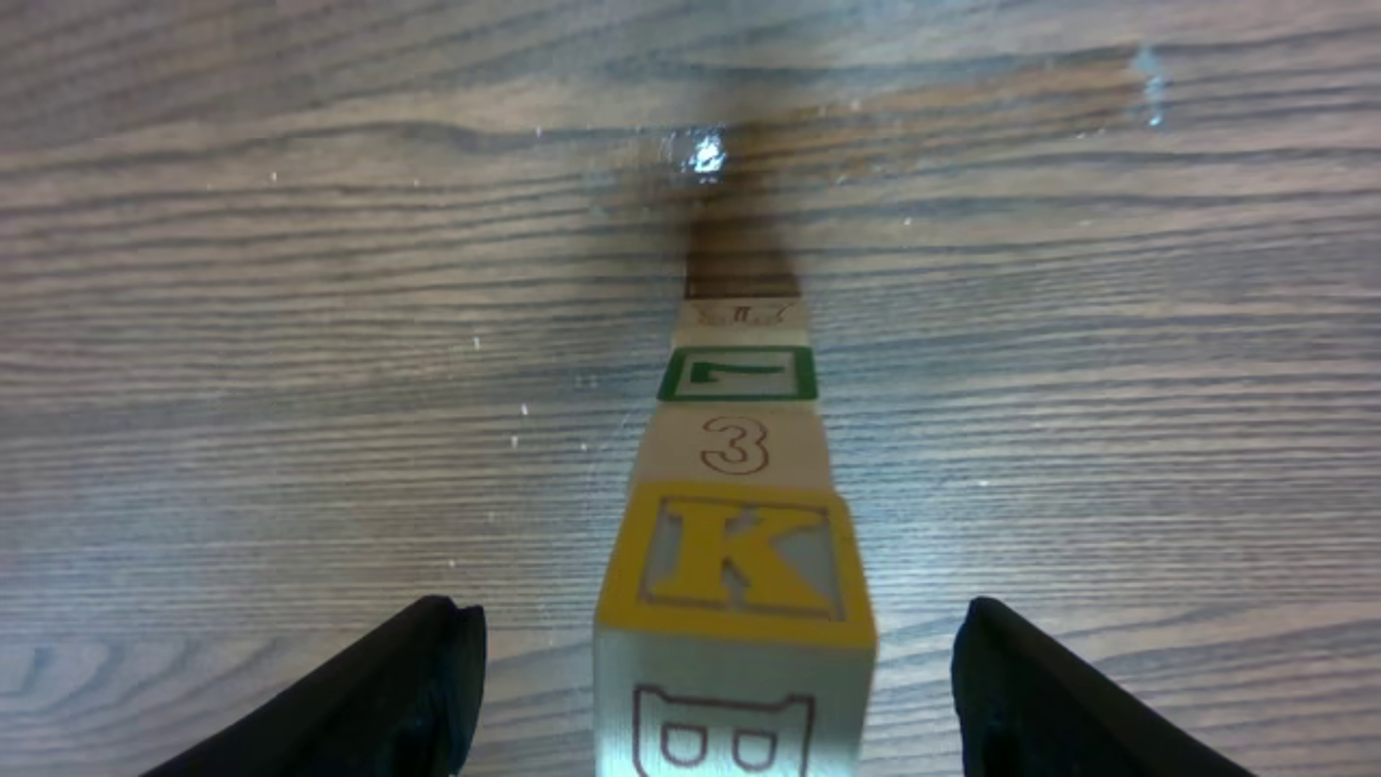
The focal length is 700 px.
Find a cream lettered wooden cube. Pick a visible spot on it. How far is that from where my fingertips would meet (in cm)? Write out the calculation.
Where the fingertips would meet: at (686, 638), depth ≈ 9.5 cm
Cream lettered wooden cube: at (736, 635), depth ≈ 7.5 cm
Ahead = object depth - fingertip depth = 7.5 - 9.5 = -2.0 cm
Right of the fingertips ≈ 0.6 cm
Down from the fingertips ≈ -0.7 cm
Distance = sqrt(ahead^2 + right^2 + down^2) = sqrt((-2.0)^2 + 0.6^2 + (-0.7)^2) = 2.2 cm
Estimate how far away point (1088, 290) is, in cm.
17.0
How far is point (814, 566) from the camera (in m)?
0.084
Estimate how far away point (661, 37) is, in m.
0.158
